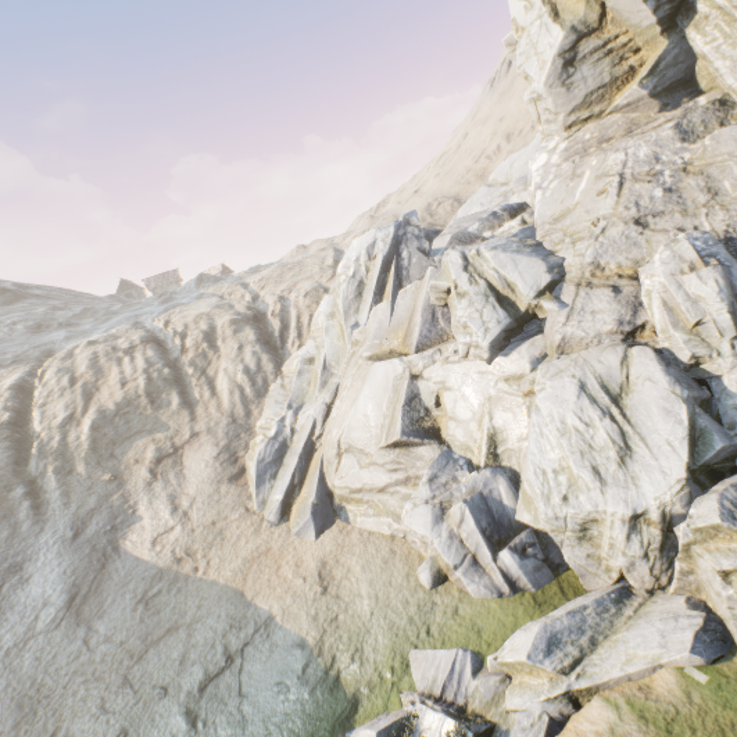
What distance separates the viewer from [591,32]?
17180 mm

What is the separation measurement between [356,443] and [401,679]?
9.01 m

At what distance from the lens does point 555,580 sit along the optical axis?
1264 centimetres

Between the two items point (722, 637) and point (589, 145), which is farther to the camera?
point (589, 145)

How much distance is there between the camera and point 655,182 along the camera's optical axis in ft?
49.5

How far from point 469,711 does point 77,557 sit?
59.5 ft

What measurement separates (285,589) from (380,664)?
16.6 feet

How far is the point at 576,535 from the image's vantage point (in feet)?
38.9

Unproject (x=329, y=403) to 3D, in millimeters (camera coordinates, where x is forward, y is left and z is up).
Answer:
(22988, 1920, -1694)

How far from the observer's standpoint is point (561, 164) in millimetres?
19257

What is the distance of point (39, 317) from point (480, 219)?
57244 millimetres

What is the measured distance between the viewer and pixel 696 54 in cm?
1541

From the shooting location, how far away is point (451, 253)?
18.9 meters

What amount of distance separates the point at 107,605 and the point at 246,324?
21.4m

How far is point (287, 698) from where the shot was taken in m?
13.0

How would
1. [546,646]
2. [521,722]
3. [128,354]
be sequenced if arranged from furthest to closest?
1. [128,354]
2. [546,646]
3. [521,722]

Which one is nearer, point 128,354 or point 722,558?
point 722,558

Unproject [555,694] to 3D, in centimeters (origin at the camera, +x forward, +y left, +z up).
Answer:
(971, -403, -694)

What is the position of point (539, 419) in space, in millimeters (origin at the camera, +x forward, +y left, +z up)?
(13886, -5440, -1594)

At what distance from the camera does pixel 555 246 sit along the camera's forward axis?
17192mm

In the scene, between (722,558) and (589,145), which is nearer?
(722,558)

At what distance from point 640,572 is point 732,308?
7487 mm

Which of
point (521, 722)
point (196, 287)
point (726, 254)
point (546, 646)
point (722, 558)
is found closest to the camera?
point (722, 558)
